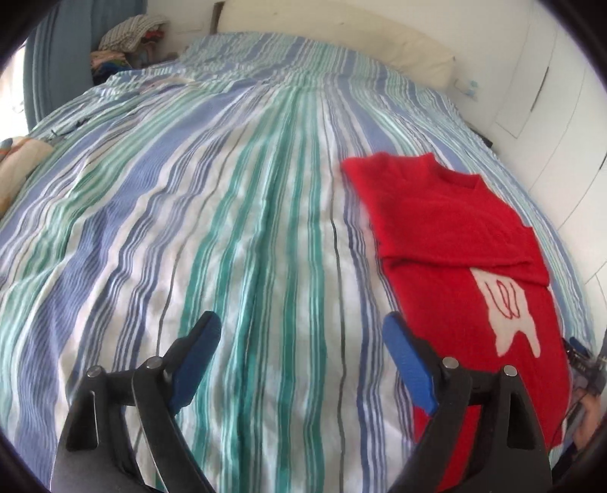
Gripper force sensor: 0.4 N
Depth to the striped bed located at x=242, y=234, please. Write numbers in words.
Eighteen centimetres

The point at x=222, y=68 — depth? Write numbers in words.
Sixty-eight centimetres

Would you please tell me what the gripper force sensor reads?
0.4 N

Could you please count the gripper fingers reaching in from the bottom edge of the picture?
There are two gripper fingers.

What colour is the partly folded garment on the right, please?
The garment is red.

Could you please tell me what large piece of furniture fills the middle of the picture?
A bed

